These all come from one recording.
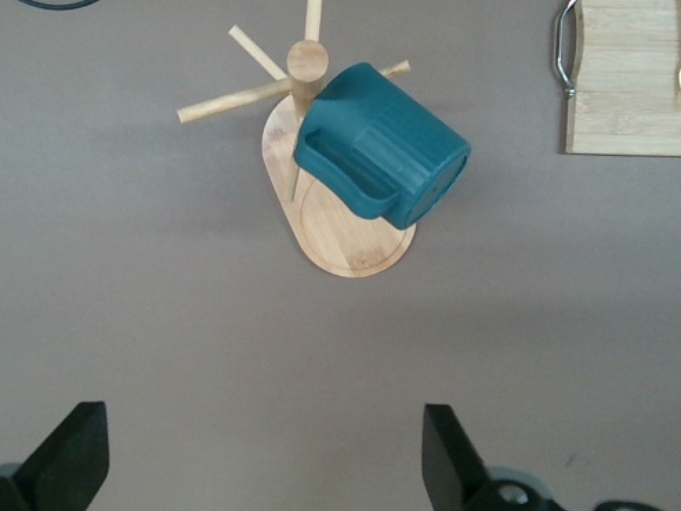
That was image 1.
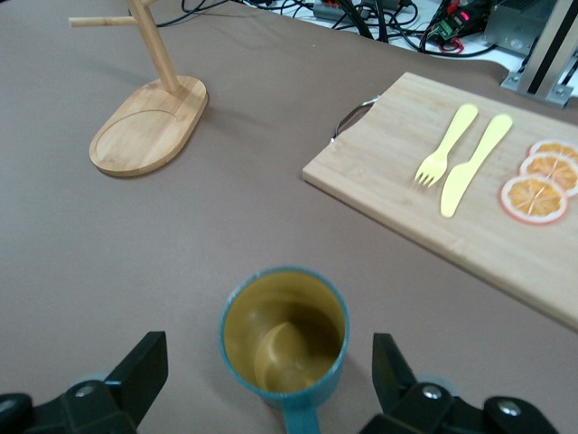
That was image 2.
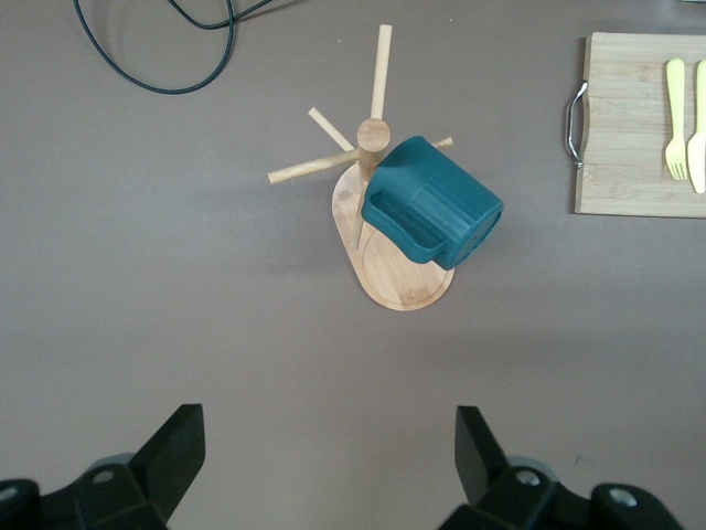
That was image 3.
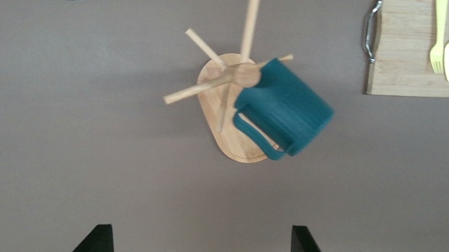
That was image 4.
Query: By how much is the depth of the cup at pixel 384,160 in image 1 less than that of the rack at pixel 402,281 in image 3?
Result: 25.4 centimetres
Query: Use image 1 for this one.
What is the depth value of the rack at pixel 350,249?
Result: 59.8 centimetres
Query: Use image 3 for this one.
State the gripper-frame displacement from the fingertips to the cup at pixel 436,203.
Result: Right 7.3 centimetres, up 9.9 centimetres, forward 18.4 centimetres
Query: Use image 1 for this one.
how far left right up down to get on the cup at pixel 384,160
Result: Right 6.5 centimetres, up 9.3 centimetres
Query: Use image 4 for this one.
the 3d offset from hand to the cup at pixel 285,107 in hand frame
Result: Right 8.0 centimetres, up 7.2 centimetres, forward 17.5 centimetres
